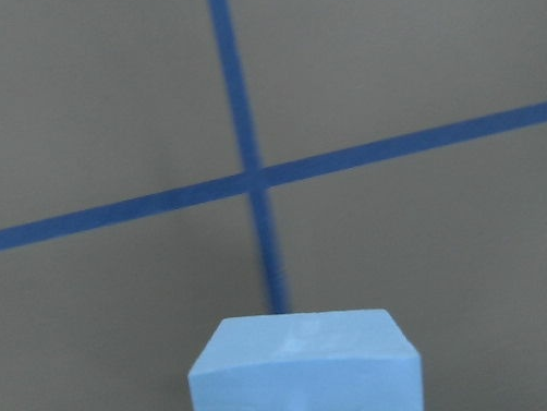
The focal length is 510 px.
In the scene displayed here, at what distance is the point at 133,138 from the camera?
252 millimetres

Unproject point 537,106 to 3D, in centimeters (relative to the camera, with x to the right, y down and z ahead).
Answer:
(13.6, -5.1, 25.7)

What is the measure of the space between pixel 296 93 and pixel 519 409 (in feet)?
0.624

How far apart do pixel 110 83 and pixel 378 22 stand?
141 mm

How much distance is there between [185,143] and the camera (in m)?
0.252

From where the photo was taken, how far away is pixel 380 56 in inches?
10.12

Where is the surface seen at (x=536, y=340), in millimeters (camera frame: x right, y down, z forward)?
(130, 67, 251)

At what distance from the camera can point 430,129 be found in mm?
255

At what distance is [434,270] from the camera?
252 mm

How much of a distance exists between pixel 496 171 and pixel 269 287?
5.04 inches

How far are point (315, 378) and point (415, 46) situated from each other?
18.7cm

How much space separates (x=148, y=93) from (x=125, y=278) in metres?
0.093

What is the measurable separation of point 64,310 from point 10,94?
111 millimetres

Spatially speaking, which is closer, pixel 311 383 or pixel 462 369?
pixel 311 383

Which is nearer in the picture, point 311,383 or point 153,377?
point 311,383

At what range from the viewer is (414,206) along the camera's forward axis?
0.830 feet

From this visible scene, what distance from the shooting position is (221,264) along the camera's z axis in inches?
9.81

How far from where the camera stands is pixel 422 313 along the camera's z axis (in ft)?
0.822

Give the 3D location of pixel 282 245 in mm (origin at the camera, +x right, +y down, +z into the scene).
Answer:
(5, 20, 250)

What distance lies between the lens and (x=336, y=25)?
0.258 m
